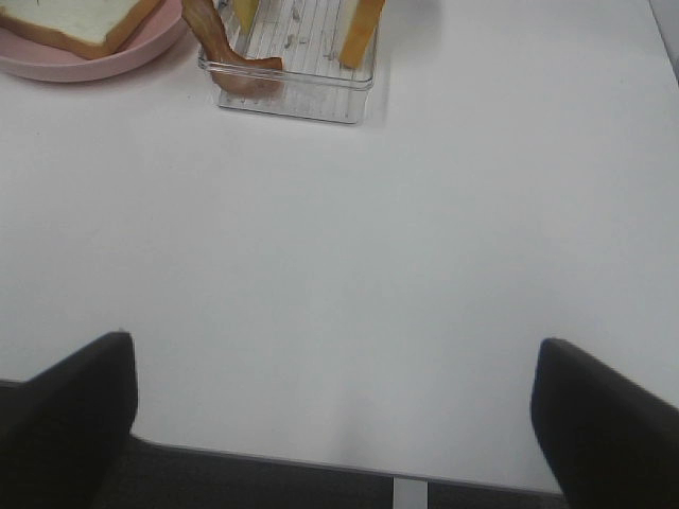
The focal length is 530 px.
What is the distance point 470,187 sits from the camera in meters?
0.41

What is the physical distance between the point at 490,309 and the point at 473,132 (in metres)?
0.16

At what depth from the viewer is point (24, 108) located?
420 millimetres

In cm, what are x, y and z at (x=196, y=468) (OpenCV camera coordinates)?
(-8.0, 13.0, 29.8)

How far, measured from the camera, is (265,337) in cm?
33.5

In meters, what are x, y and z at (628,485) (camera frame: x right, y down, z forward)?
(0.048, 0.041, 0.088)

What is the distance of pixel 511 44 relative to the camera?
498 millimetres

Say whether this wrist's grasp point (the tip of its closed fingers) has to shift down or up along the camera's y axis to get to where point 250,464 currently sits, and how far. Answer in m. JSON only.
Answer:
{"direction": "down", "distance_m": 0.099}

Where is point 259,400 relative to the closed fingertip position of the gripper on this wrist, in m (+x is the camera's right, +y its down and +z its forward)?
(-0.048, 0.067, 0.195)

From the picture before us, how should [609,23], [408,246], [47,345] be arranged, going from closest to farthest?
[47,345]
[408,246]
[609,23]

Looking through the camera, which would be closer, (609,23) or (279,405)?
(279,405)

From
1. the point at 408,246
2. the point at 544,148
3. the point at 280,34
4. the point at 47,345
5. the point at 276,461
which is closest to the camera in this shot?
the point at 276,461

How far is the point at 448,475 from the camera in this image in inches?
11.83

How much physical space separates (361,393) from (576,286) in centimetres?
16.9

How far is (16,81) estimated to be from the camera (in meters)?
0.43

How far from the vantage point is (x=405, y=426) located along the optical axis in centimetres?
31.3

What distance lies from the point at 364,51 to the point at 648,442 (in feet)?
1.34

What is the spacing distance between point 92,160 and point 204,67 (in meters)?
0.11

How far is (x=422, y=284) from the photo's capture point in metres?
0.36

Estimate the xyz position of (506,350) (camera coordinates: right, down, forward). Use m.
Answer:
(0.107, 0.074, 0.341)

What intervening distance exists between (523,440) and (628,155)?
25.5 cm

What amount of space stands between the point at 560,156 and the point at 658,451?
0.39 metres

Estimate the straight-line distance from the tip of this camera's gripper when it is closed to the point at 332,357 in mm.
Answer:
216

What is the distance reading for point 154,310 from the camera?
13.38 inches

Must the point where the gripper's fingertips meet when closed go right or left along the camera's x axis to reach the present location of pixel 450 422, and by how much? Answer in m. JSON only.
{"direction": "right", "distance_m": 0.065}

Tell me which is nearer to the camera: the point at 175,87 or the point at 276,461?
the point at 276,461
